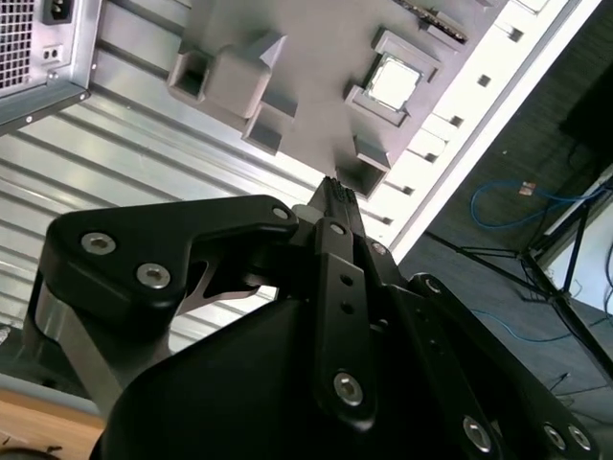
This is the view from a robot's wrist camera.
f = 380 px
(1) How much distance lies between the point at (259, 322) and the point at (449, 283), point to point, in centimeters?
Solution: 158.7 centimeters
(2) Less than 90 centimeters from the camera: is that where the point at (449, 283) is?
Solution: no
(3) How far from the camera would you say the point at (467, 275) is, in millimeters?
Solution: 1512 millimeters
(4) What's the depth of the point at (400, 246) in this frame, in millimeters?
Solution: 422 millimeters
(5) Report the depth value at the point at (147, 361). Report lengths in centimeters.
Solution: 7.0 centimeters
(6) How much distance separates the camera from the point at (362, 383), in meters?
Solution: 0.067 meters
